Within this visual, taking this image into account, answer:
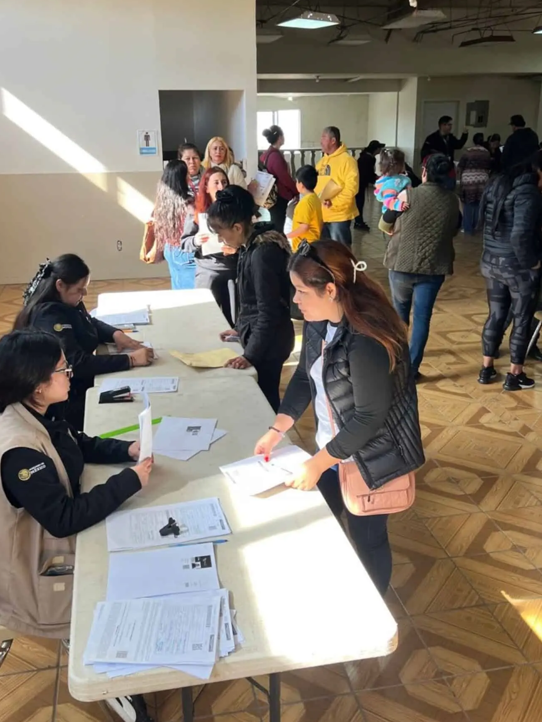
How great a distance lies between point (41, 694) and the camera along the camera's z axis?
2.12 m

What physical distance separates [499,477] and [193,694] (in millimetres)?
1969

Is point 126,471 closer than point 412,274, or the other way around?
point 126,471

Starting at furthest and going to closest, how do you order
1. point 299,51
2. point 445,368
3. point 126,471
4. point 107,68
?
1. point 299,51
2. point 107,68
3. point 445,368
4. point 126,471

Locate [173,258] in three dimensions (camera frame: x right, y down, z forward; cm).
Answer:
(-67, -70, 458)

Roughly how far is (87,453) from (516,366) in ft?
10.7

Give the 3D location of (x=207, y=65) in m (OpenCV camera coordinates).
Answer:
(-0.68, -3.18, 7.16)

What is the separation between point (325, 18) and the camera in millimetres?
9271

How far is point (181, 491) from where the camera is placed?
1.83 metres

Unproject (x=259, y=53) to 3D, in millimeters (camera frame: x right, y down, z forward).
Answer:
(-218, -6041, 13074)

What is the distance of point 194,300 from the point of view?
388 centimetres

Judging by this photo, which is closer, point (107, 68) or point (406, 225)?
point (406, 225)

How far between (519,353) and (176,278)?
7.79ft

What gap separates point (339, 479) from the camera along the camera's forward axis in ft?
6.74

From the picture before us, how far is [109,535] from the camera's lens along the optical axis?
162 centimetres

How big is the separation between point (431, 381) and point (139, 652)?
3.66 metres

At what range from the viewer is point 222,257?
4.01 metres

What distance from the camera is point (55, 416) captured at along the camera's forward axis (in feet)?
6.72

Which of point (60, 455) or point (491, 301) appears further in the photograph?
point (491, 301)

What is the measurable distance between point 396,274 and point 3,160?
5.02m

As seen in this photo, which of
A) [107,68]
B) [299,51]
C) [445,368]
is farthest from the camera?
[299,51]

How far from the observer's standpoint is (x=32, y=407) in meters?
1.79

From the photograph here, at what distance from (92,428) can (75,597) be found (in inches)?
35.7
